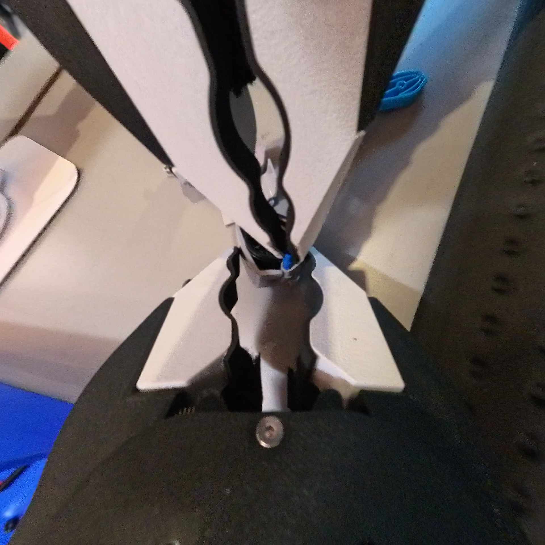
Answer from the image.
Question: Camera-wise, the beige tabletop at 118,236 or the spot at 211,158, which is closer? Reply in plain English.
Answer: the spot at 211,158

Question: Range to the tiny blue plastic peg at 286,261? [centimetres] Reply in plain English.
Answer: 11.9 cm or so.

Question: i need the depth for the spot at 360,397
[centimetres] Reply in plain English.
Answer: 6.1 cm, roughly.

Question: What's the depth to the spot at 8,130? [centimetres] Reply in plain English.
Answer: Close to 31.0 cm.

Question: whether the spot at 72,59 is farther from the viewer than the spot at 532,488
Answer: no

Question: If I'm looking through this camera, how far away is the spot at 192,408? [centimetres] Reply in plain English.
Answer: About 6.6 cm.

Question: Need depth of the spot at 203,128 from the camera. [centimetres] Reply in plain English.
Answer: 6.5 cm from the camera.

